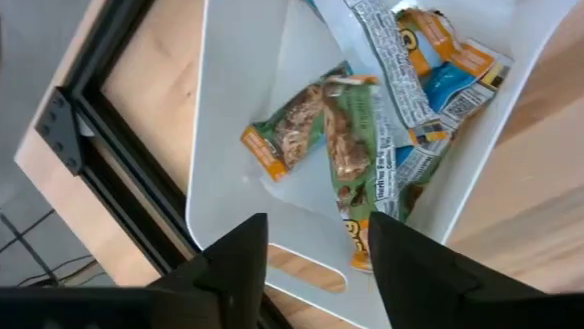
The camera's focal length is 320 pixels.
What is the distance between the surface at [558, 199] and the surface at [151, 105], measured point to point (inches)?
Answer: 12 in
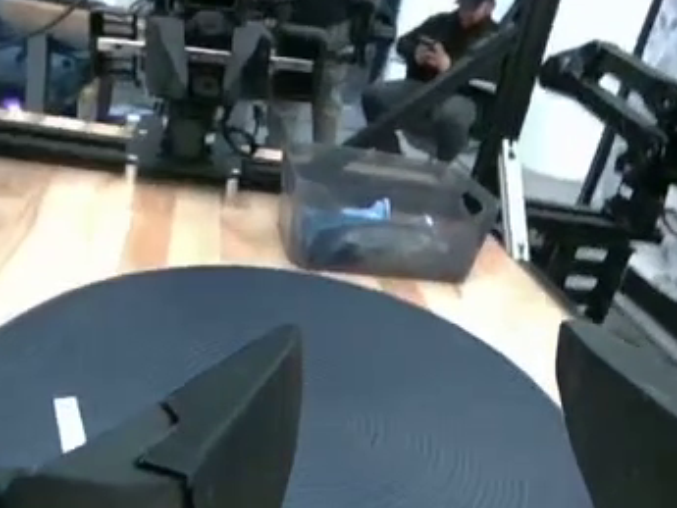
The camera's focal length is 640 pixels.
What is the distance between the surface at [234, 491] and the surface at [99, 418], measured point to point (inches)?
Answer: 12 in
